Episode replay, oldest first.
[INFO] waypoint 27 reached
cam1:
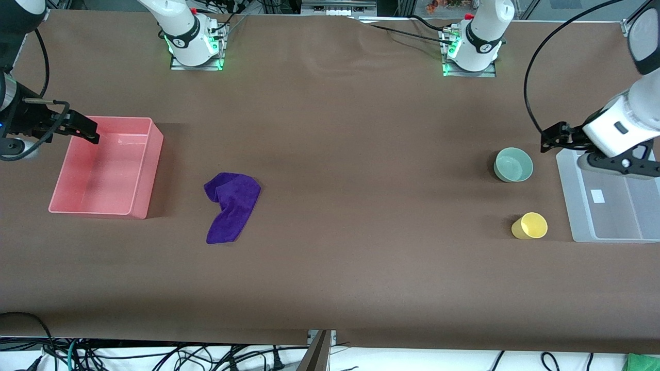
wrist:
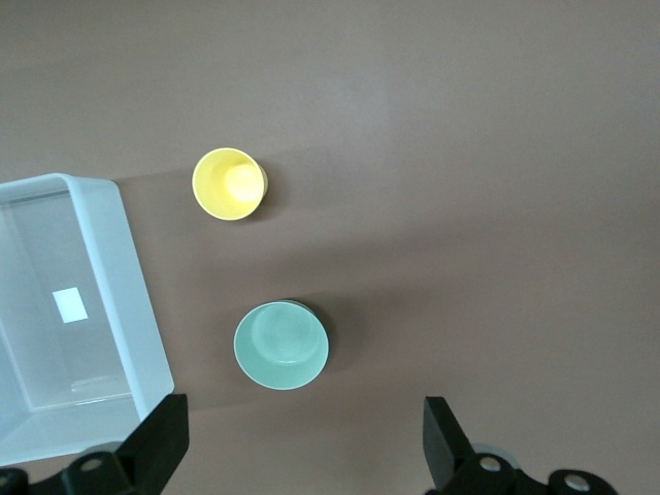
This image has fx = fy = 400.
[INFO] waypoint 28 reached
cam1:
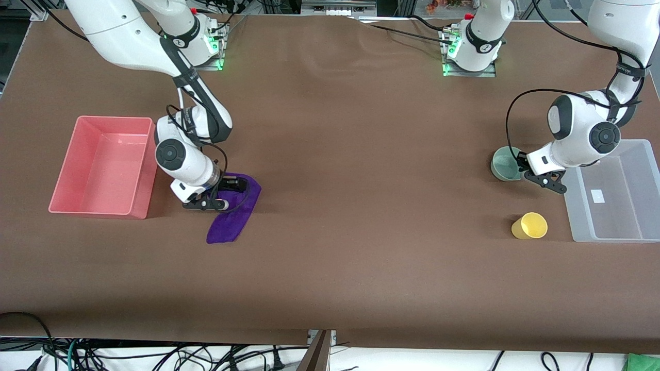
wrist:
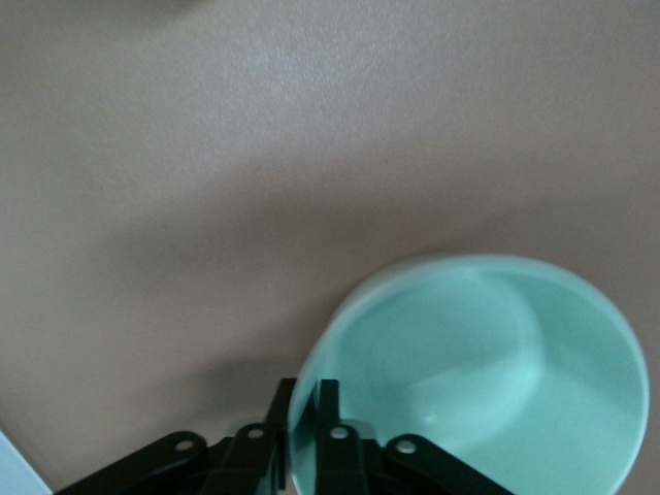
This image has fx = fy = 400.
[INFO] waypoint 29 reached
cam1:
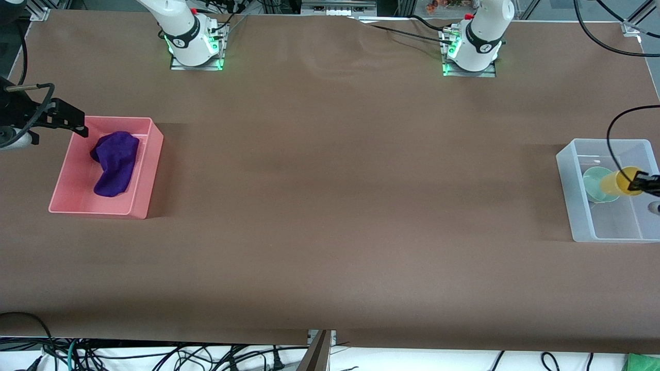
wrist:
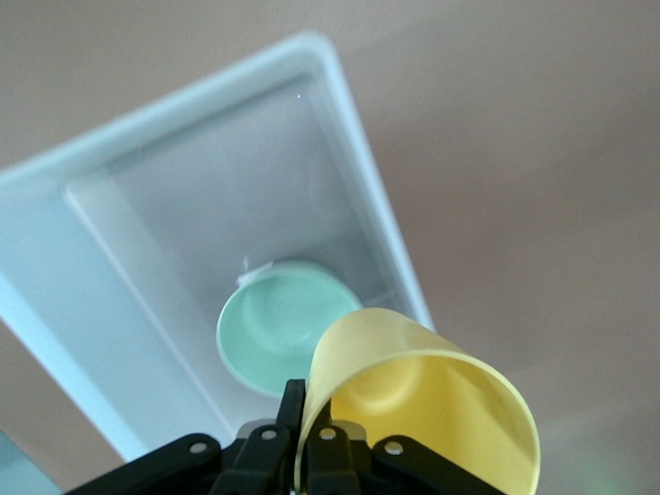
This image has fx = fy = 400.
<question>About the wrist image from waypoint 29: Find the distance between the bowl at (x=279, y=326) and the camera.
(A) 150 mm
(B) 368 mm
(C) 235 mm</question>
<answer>(B) 368 mm</answer>
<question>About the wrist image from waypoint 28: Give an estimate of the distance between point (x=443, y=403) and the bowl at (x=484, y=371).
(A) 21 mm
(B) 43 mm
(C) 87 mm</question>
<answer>(A) 21 mm</answer>
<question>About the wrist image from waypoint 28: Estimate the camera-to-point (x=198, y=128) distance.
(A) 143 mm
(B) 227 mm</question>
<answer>(A) 143 mm</answer>
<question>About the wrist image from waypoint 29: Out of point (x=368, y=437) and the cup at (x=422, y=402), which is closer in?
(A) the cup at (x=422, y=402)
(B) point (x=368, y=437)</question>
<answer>(B) point (x=368, y=437)</answer>
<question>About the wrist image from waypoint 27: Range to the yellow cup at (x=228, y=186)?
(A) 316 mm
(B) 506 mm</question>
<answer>(B) 506 mm</answer>
